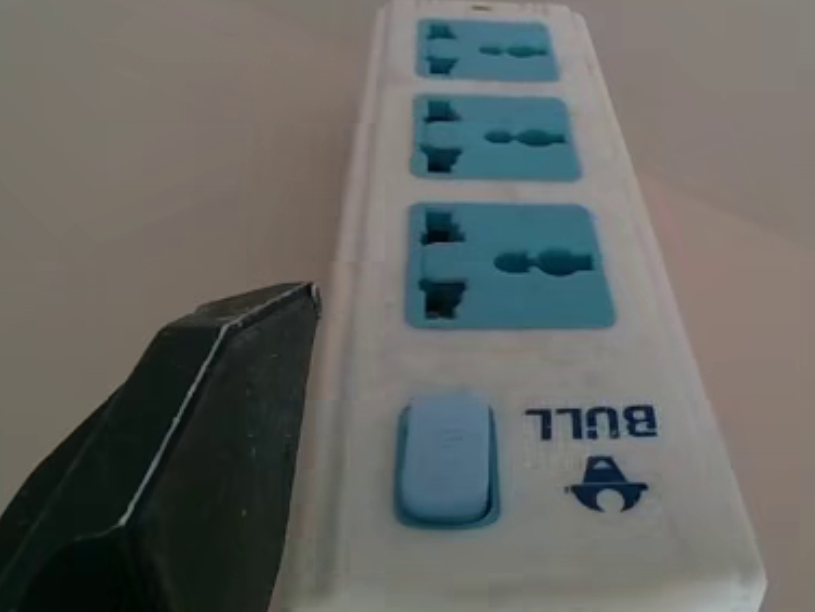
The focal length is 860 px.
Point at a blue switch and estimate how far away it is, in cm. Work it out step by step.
Pixel: (448, 470)
Endpoints: (398, 460), (496, 460)
Apparent size = 496 - 398 = 98 px
Actual size ≈ 1.1 cm
Distance = focal length × actual size / apparent size = 860 × 1.1 / 98 = 9.7 cm
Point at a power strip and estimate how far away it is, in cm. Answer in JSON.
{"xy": [515, 481], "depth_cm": 9.9}
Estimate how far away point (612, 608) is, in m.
0.088
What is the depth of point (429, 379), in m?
0.110
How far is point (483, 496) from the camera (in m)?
0.096
